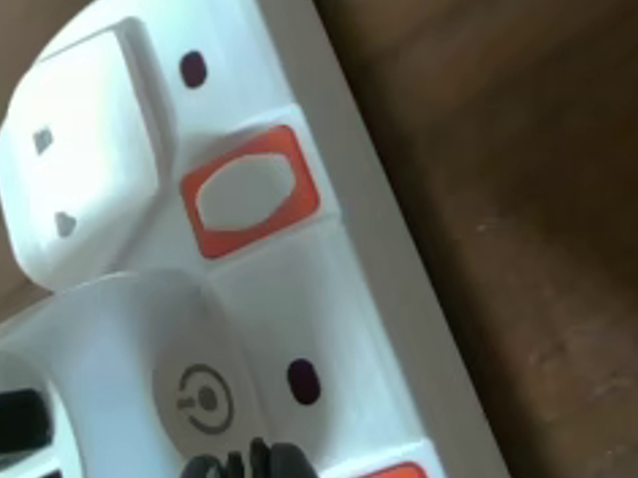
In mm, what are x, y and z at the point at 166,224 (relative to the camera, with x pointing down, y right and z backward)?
(-3, -26, -148)

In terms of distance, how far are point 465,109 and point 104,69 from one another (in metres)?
0.063

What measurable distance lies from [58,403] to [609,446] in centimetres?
7.7

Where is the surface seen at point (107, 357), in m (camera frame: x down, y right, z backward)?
(0.016, -0.028, -0.116)

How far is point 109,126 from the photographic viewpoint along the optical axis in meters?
0.153

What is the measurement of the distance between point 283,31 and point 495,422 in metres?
0.072

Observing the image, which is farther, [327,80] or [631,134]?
[327,80]

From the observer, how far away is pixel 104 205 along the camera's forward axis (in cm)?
15.6

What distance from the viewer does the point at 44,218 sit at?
167 millimetres

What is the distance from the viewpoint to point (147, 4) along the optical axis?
0.153 m

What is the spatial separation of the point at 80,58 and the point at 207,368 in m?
0.070

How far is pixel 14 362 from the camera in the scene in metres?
0.123

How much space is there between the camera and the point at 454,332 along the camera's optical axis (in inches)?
5.71

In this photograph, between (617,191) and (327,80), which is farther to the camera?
(327,80)

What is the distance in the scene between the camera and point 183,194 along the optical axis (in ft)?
0.480

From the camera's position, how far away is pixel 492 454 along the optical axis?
0.137 metres

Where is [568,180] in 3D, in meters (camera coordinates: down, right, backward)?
(-0.009, 0.036, -0.133)

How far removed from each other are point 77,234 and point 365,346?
0.203ft

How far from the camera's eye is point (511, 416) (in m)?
0.139
